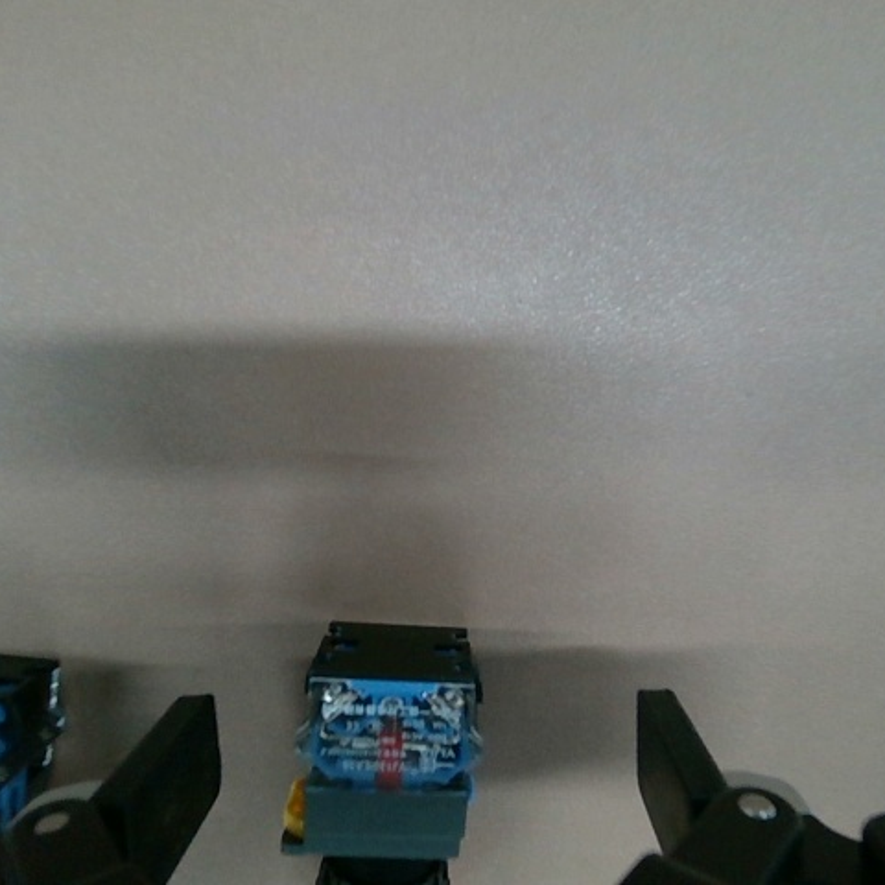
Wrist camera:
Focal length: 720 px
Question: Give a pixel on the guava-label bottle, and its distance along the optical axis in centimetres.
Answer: no guava-label bottle visible

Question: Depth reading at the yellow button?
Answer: roughly 14.9 cm

